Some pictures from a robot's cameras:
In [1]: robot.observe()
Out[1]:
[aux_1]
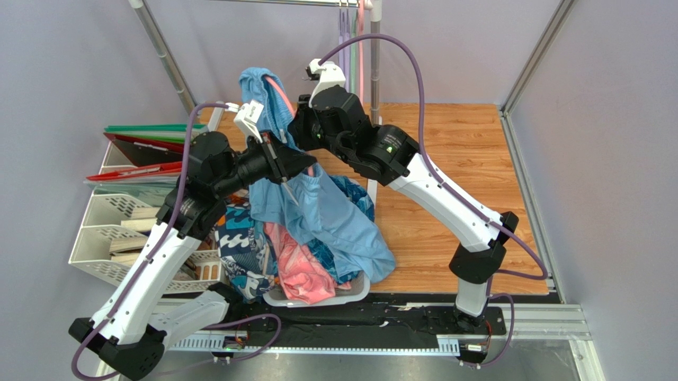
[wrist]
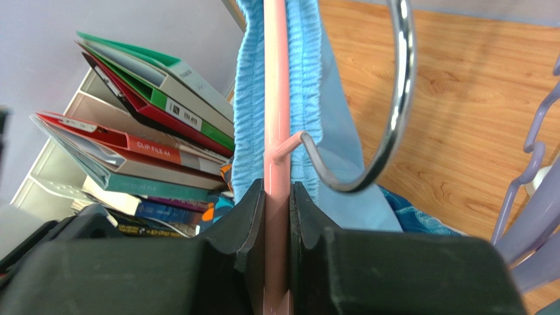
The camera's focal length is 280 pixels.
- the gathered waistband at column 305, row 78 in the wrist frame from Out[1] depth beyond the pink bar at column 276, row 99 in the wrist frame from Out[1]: 3cm
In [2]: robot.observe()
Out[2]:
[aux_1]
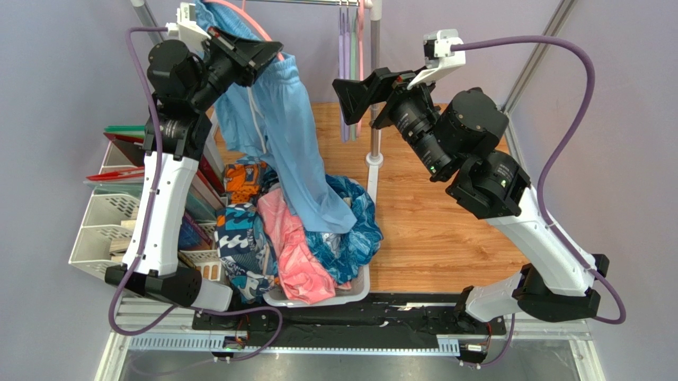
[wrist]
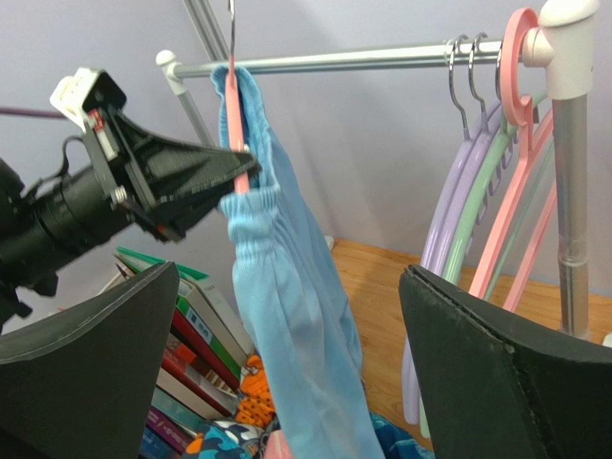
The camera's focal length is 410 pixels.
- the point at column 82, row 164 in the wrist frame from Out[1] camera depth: 35cm
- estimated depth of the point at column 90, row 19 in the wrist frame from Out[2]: 64cm
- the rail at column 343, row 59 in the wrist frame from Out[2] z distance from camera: 39cm
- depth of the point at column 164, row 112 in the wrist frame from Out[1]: 35cm
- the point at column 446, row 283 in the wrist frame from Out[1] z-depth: 3cm
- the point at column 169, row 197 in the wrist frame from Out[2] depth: 29cm
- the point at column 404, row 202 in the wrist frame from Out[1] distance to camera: 36cm
